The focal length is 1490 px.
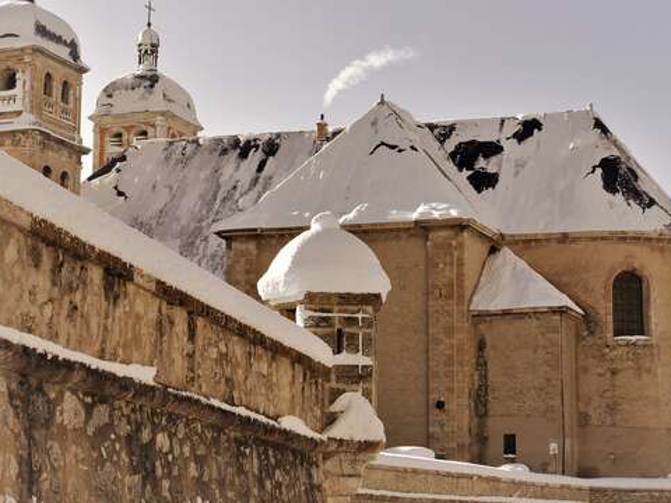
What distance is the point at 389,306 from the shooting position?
109 feet

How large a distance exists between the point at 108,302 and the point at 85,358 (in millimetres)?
467

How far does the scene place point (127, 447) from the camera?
7129 mm

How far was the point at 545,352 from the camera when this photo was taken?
3341 cm

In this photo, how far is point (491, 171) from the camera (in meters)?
38.1

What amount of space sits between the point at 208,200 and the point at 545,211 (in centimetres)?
982

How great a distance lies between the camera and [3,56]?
43.9 meters

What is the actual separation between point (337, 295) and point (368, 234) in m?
20.9

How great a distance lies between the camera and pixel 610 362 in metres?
35.1

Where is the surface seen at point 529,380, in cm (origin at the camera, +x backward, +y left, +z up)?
(-3338, -436, -291)

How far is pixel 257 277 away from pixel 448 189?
15.9 ft

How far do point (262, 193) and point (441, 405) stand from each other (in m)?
9.99

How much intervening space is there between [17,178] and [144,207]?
121ft

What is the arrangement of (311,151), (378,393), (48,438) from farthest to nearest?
(311,151)
(378,393)
(48,438)

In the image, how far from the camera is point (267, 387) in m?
10.1

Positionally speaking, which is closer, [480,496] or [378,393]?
[480,496]

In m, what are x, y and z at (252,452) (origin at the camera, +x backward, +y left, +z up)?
(-9.58, 0.54, -1.29)

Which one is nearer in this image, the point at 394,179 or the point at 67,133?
the point at 394,179

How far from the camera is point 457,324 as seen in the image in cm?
3307

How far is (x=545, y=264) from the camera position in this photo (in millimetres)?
35836

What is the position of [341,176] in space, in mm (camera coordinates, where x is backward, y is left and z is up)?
(-35443, -150, 1783)

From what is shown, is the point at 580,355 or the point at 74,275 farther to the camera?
the point at 580,355

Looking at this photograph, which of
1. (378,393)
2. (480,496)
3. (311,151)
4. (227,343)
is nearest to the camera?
(227,343)
